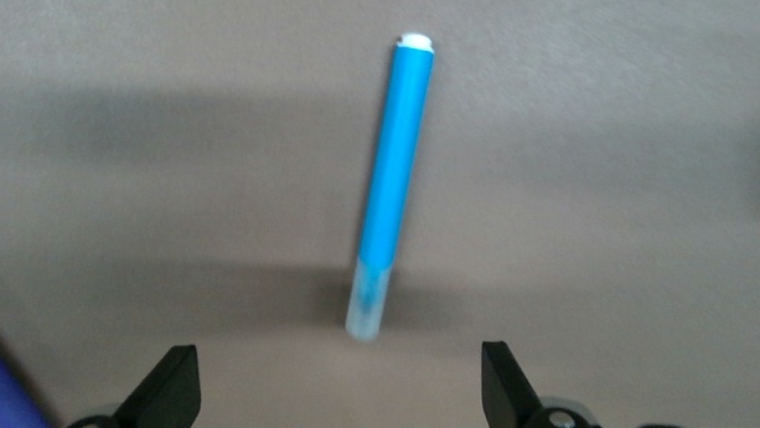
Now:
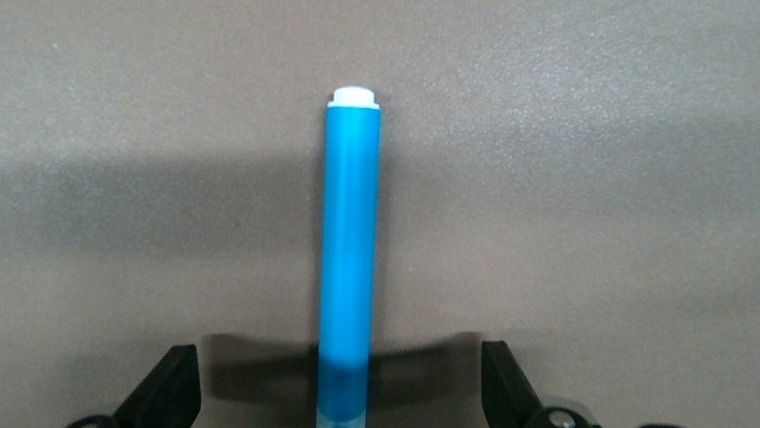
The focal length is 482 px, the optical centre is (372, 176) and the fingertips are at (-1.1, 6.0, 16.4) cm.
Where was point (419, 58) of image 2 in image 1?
[465, 20]
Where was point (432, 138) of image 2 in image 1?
[466, 81]
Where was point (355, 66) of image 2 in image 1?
[418, 18]
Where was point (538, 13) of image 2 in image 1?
out of view
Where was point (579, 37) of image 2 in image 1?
[581, 21]
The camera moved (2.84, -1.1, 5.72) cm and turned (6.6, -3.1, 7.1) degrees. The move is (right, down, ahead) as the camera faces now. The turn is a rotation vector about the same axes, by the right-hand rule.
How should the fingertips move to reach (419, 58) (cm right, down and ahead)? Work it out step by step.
Same point in image 1: (465, 20)
Lens distortion: small
Without the rotation = (465, 20) rotated by (-6.6, 3.1, -7.1) degrees = (473, 66)
Parallax in x = 473 - 419 = 54 px
Pixels from centre = 473 - 372 = 101 px
Depth = (focal length * move right - pixels from centre * move ahead) / parallax = (482 * 2.84 - 101 * 5.72) / 54 = (1368.88 - 577.72) / 54 = 791.16 / 54 = 14.7 cm
Right of the camera = (x - centre x) * depth / focal length = (419 - 372) * 14.7 / 482 = 1.4 cm
Down from the camera = (y - centre y) * depth / focal length = (58 - 176) * 14.7 / 482 = -3.6 cm
Offset = (right, down, depth) - fingertips = (1.4, -3.6, 14.7) - (-1.1, 6.0, 16.4) = (2.5, -9.6, -1.7) cm
Between the fingers? no
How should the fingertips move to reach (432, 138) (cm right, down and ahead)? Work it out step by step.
Same point in image 1: (466, 81)
Lens distortion: small
Without the rotation = (466, 81) rotated by (-6.6, 3.1, -7.1) degrees = (482, 124)
Parallax in x = 482 - 432 = 50 px
Pixels from centre = 482 - 372 = 110 px
Depth = (focal length * move right - pixels from centre * move ahead) / parallax = (482 * 2.84 - 110 * 5.72) / 50 = (1368.88 - 629.2) / 50 = 739.68 / 50 = 14.8 cm
Right of the camera = (x - centre x) * depth / focal length = (432 - 372) * 14.8 / 482 = 1.8 cm
Down from the camera = (y - centre y) * depth / focal length = (138 - 176) * 14.8 / 482 = -1.2 cm
Offset = (right, down, depth) - fingertips = (1.8, -1.2, 14.8) - (-1.1, 6.0, 16.4) = (2.9, -7.2, -1.6) cm
Between the fingers? no
